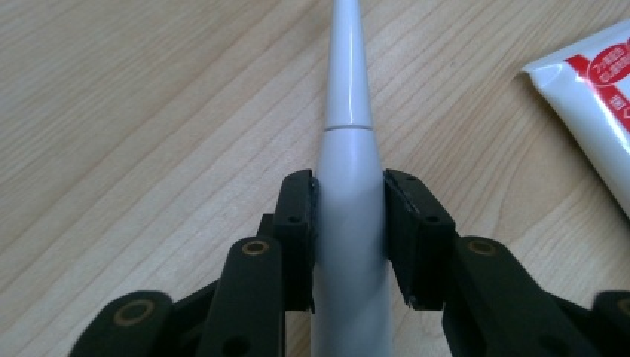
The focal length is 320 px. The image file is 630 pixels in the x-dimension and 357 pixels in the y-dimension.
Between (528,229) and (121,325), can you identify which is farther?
(528,229)

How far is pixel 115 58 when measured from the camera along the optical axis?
12.8 cm

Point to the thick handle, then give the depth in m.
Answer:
(349, 223), 0.088 m

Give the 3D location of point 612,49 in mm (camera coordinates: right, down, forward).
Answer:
(115, -50, 124)

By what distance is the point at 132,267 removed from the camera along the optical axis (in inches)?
4.64

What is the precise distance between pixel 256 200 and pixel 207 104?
0.04m

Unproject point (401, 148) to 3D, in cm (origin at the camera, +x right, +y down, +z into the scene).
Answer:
(3.5, -1.2, 13.0)

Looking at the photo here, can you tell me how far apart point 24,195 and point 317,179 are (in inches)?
4.38

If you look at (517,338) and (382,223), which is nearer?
(517,338)

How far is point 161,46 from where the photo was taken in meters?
0.13

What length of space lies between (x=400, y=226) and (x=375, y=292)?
19 mm

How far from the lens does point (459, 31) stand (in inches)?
5.44

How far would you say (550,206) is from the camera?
0.13 meters

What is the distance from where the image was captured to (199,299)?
0.07 metres

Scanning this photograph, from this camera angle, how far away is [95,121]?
0.407 feet

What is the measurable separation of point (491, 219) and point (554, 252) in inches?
1.14

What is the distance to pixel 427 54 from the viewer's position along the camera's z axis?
0.14m

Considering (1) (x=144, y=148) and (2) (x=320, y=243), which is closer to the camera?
(2) (x=320, y=243)
